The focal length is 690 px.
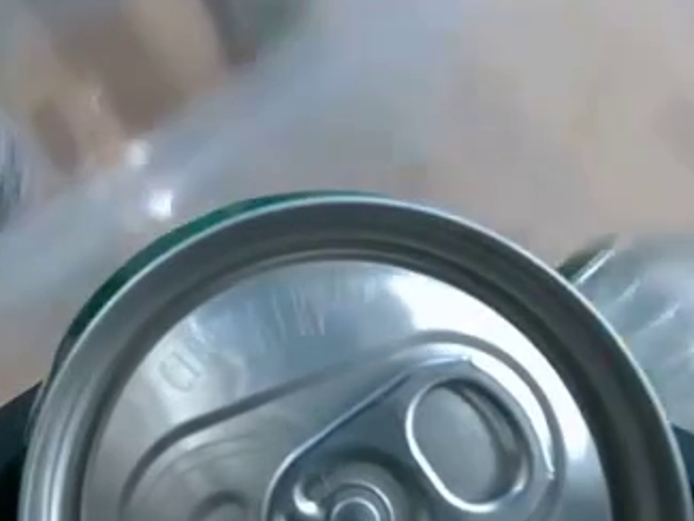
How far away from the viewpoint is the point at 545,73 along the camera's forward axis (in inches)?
14.71

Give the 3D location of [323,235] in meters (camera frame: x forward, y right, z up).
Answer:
(0.080, -0.003, 0.003)

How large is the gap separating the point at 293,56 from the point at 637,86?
17.4 cm

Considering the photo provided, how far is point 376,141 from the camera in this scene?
14.40 inches

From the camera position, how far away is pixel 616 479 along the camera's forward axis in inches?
3.01

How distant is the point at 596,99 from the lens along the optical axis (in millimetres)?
367

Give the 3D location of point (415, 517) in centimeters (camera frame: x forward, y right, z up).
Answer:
(7.4, 0.7, -2.7)

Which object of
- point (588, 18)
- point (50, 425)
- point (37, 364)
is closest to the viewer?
point (50, 425)

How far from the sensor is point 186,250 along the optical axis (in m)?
0.075

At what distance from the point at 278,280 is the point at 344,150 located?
292 mm

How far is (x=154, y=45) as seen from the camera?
1.307ft

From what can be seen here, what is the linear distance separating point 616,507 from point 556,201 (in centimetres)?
28.4

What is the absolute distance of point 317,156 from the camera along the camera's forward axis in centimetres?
36.5

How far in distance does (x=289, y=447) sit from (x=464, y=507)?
0.019 metres

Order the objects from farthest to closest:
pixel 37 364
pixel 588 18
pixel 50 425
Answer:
pixel 588 18 → pixel 37 364 → pixel 50 425

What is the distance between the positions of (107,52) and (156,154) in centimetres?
8.1

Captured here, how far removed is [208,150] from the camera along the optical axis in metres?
0.371

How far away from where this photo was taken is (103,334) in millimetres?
71

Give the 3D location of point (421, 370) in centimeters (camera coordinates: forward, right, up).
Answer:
(7.7, 0.8, -1.2)

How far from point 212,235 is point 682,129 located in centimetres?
33.4

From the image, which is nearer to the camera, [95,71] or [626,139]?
[626,139]

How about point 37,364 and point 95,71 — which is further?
point 95,71

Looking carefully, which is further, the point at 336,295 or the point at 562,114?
the point at 562,114
